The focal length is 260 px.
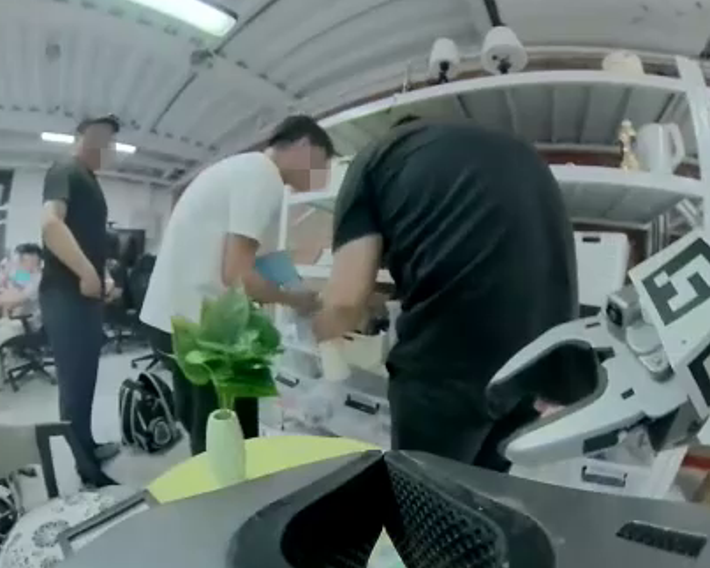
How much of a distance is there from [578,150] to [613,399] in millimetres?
1727

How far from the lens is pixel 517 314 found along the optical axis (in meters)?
0.402

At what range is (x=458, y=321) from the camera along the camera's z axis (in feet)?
1.407

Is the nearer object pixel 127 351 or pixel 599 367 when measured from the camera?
pixel 599 367

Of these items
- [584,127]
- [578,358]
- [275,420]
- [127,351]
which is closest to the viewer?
[578,358]

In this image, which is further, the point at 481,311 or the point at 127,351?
the point at 127,351

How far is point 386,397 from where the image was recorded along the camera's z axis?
1.100 meters

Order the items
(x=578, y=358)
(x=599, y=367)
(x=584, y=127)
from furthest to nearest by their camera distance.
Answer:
(x=584, y=127), (x=578, y=358), (x=599, y=367)

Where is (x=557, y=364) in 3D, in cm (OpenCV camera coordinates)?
(16.9, 6.3, 18.0)

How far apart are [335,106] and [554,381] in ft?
9.279

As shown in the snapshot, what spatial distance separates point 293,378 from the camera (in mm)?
1367

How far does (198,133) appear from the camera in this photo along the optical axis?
3399 mm

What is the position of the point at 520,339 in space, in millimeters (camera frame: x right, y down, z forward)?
(286, 91, 402)

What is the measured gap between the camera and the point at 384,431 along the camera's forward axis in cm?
103.9

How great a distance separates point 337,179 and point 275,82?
2.042m

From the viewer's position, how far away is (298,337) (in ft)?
4.833

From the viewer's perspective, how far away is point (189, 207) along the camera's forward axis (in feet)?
2.459

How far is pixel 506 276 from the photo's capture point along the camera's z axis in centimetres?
40.3

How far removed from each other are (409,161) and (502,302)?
0.297 meters

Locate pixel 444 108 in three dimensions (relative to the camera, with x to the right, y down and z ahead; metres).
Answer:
(0.422, -0.869, 1.159)

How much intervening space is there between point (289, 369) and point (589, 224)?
1883mm

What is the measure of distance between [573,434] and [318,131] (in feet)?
3.671

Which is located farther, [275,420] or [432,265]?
[275,420]
